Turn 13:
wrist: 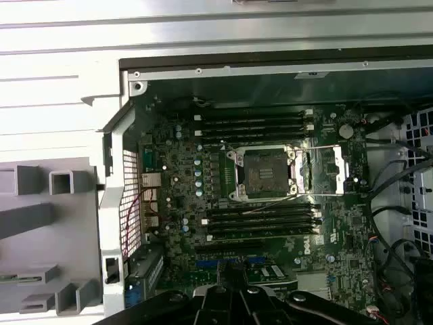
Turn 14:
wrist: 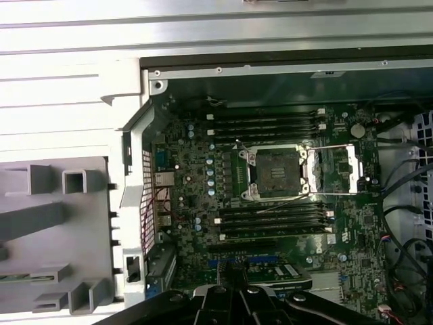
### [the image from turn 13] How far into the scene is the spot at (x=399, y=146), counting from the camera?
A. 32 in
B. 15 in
B. 15 in

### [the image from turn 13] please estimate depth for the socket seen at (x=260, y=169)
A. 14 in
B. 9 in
A. 14 in

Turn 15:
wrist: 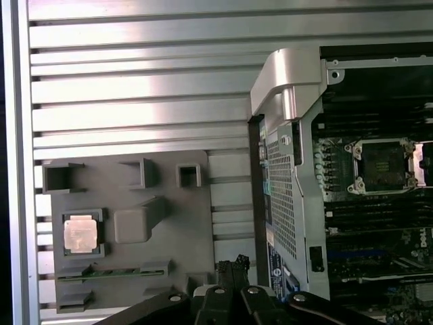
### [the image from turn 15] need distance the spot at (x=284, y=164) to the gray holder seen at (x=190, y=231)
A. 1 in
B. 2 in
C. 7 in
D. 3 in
C. 7 in

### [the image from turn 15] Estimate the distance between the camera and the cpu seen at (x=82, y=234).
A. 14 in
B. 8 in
A. 14 in

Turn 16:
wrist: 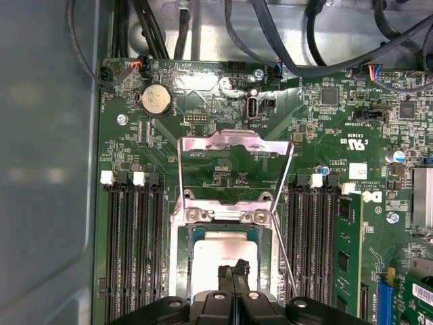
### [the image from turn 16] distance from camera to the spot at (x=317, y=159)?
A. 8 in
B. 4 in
A. 8 in

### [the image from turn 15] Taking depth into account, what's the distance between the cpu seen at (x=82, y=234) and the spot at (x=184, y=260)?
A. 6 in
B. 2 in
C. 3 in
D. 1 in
A. 6 in

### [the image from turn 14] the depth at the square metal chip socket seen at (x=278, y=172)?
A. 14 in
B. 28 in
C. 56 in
A. 14 in

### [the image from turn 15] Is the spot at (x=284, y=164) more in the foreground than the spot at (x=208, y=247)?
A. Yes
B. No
A. Yes

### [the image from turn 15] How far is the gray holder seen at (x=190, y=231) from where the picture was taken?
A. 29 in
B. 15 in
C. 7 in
B. 15 in

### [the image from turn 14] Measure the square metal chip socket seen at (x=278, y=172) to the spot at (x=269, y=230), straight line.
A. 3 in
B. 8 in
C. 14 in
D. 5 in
A. 3 in

